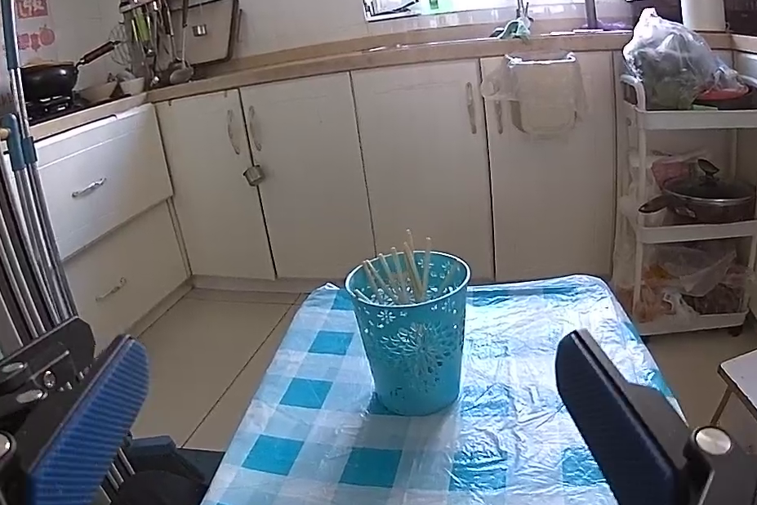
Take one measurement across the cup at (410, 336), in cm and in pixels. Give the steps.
Actual size ≈ 10.9 cm
Opposite edges: (362, 345), (463, 327)
Size in pixels = sqrt((463 - 362)^2 + (345 - 327)^2) = 103 px
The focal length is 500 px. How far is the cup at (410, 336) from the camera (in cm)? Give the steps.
Depth = focal length * actual size / size in pixels = 500 * 10.9 / 103 = 52.9 cm
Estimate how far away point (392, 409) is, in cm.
54.1
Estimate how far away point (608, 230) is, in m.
1.315
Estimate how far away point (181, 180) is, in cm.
167.9
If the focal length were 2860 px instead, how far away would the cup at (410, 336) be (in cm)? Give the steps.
Depth = focal length * actual size / size in pixels = 2860 * 10.9 / 103 = 302.7 cm
